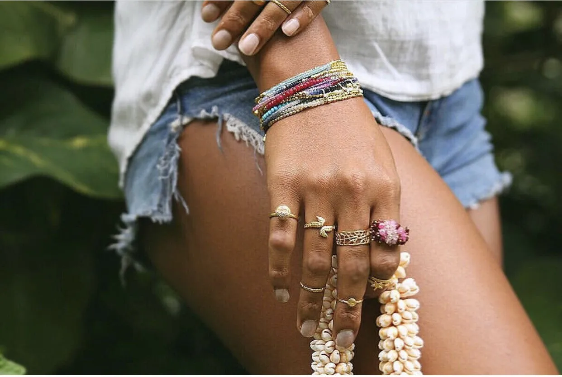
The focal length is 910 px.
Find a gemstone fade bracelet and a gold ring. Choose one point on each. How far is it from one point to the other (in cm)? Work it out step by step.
Gemstone fade bracelet: at (306, 92), depth ≈ 53.9 cm
Gold ring: at (353, 237), depth ≈ 51.0 cm
Difference across the image ≈ 8.8 cm
Depth difference = 53.9 - 51.0 = 2.9 cm
Straight-line distance = √(difference across the image² + depth difference²) = √(8.8² + 2.9²) = 9.3 cm
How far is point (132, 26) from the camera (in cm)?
66.4
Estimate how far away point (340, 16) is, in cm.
59.8
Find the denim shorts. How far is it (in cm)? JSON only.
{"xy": [232, 111], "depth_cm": 60.6}
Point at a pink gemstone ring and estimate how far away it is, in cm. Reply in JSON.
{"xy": [389, 232], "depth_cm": 50.9}
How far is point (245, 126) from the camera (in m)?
0.597
